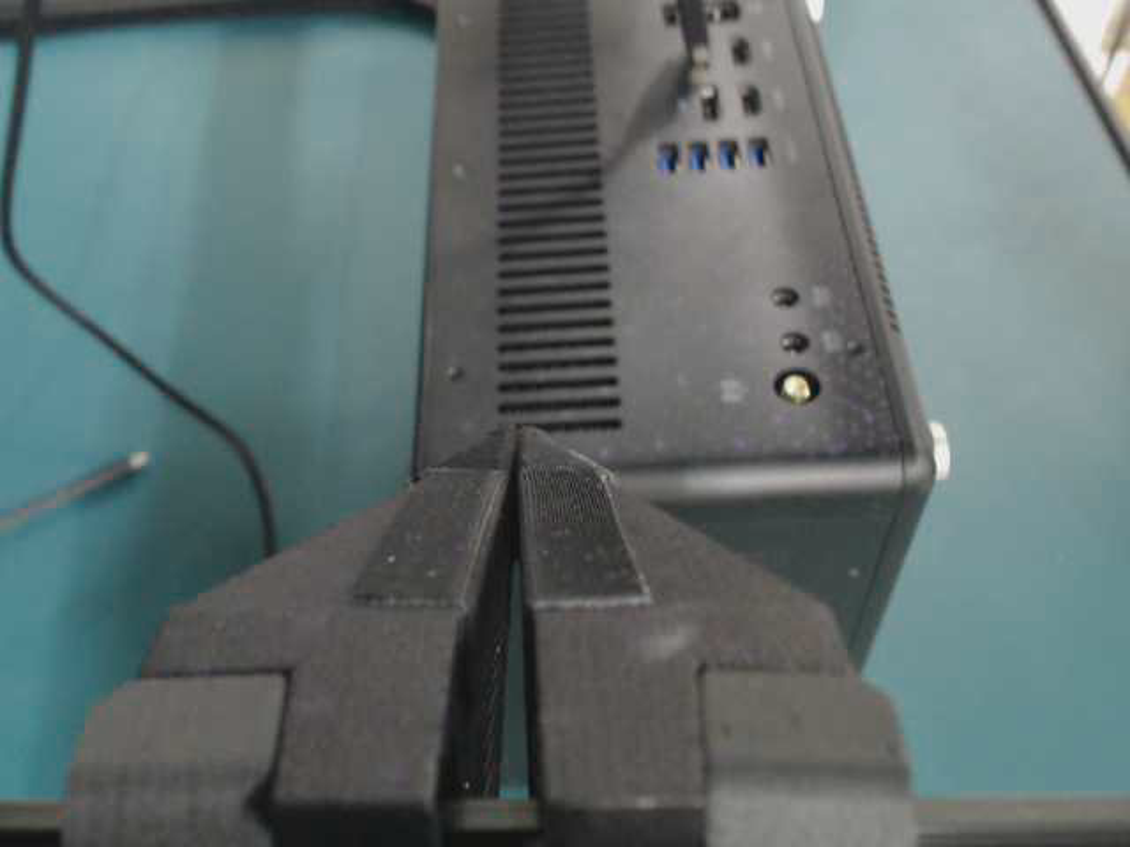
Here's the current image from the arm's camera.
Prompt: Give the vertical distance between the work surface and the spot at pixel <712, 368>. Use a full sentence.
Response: Relative to the work surface, the height of the spot at pixel <712, 368> is 19.3 cm.

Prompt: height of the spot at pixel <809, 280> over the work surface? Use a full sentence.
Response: Measured up from the work surface, the spot at pixel <809, 280> is at 19.3 cm.

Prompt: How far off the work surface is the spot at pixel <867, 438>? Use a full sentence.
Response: The spot at pixel <867, 438> is 19.3 cm above the work surface.

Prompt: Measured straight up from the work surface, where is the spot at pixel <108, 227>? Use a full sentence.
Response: The spot at pixel <108, 227> is 0.0 cm above the work surface.

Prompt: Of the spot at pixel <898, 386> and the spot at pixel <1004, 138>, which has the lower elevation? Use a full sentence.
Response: The one that's lower is the spot at pixel <1004, 138>.

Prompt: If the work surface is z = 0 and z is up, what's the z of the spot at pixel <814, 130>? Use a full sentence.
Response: Measured up from the work surface, the spot at pixel <814, 130> is at 19.3 cm.

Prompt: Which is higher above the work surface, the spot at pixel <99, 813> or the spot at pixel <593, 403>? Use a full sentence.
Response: Of the spot at pixel <99, 813> and the spot at pixel <593, 403>, the spot at pixel <99, 813> is higher.

